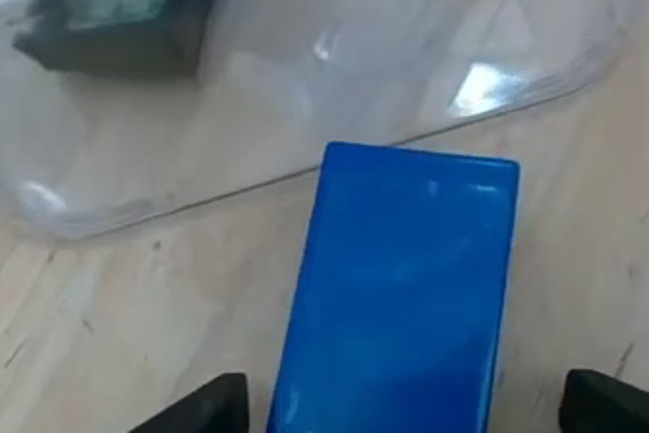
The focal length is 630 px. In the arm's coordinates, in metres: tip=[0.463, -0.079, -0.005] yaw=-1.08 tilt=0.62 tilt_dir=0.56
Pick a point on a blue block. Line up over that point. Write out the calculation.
Blue block: pixel (391, 333)
Going straight down, the gripper lands at: (406, 391)
Error right in the image ≈ -0.002 m
Error up in the image ≈ 0.008 m
Image right, in the arm's axes = (cos(yaw), sin(yaw)) = (cos(-1.08), sin(-1.08)) = (0.471, -0.882)
Image up, in the arm's axes = (-sin(yaw), cos(yaw)) = (0.882, 0.471)
Move = error right × image right + error up × image up = -0.002 × (0.471, -0.882) + 0.008 × (0.882, 0.471) = (0.006, 0.006) m
New position = tip + move = (0.463, -0.079) + (0.006, 0.006) = (0.469, -0.073) m
Length of the move = √(0.006² + 0.006²) = 0.008 m
Lined up before moving (within 0.02 m)? 0.008 < 0.02, so yes
